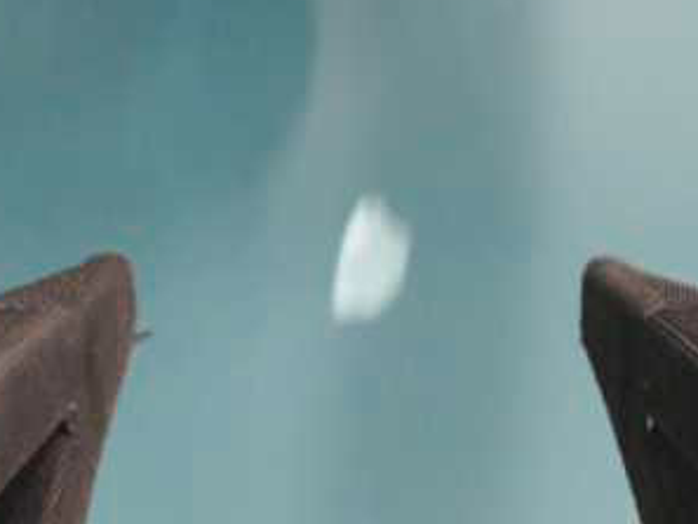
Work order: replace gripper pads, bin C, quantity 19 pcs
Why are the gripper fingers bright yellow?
They're dark brown, not yellow.
i need the depth for the scrap seen at (365, 259)
Roughly 10.4 inches.
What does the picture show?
Two dark brown gripper fingers frame a small, blurry whitish piece against a blue-green background.
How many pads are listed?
19 pcs
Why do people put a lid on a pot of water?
A lid traps heat, so the water boils faster.
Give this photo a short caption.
Pale fragment between gripper fingers
How far off is the surface at (123, 29) from the scrap seen at (365, 259)?
Roughly 2.4 inches.
